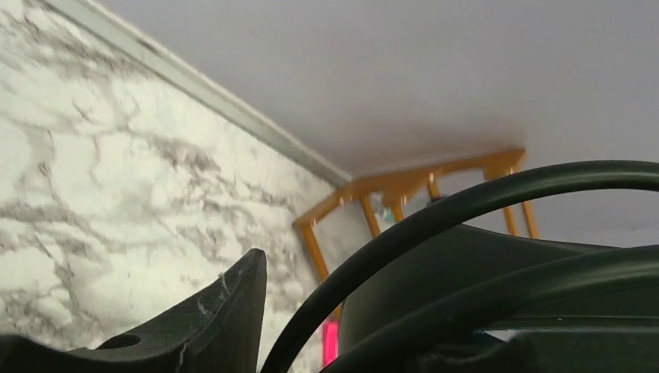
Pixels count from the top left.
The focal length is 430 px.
Query: The spot at pixel (362, 151) and the spot at pixel (475, 314): which is further from the camera?
[A] the spot at pixel (362, 151) [B] the spot at pixel (475, 314)
Result: A
Query: the spot at pixel (651, 270) or the spot at pixel (337, 264) nearer to camera
[A] the spot at pixel (651, 270) [B] the spot at pixel (337, 264)
Result: A
Query: Find the distance between the spot at pixel (362, 151) and the spot at pixel (651, 270).
[A] 105 cm [B] 173 cm [C] 39 cm [D] 64 cm
Result: D
Query: So how far away from us is the spot at pixel (387, 258) in this picture?
[A] 19 cm [B] 74 cm [C] 37 cm [D] 9 cm
Result: D
Query: What is the depth value of the spot at pixel (482, 130)?
[A] 85 cm [B] 59 cm
Result: B
Query: From the camera, how far is the spot at pixel (66, 233)?
[A] 42 cm [B] 28 cm
Result: A
